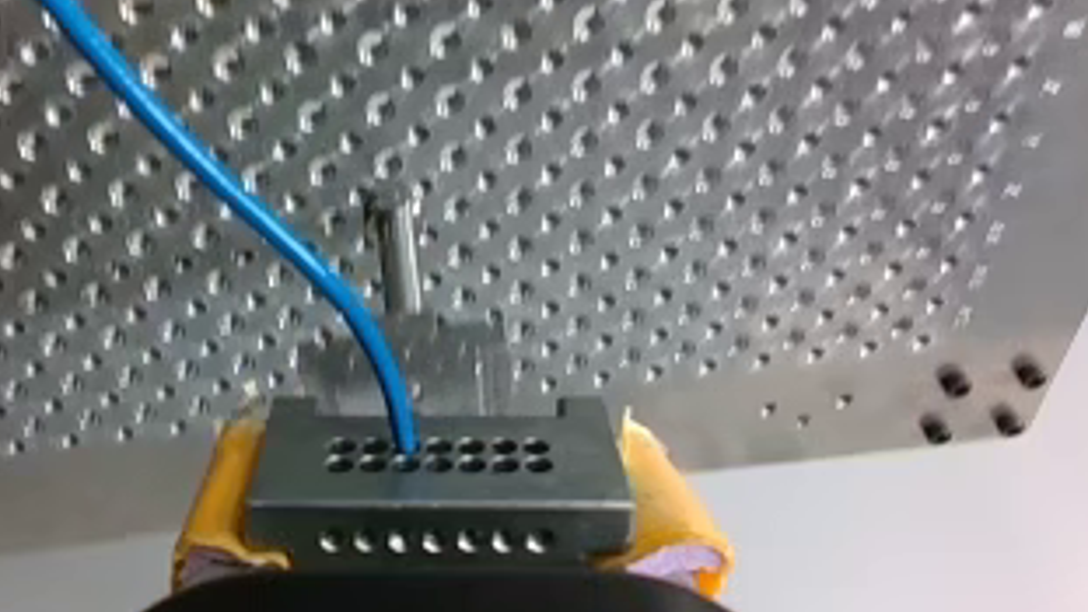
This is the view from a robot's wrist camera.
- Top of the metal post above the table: 34 mm
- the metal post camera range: 325 mm
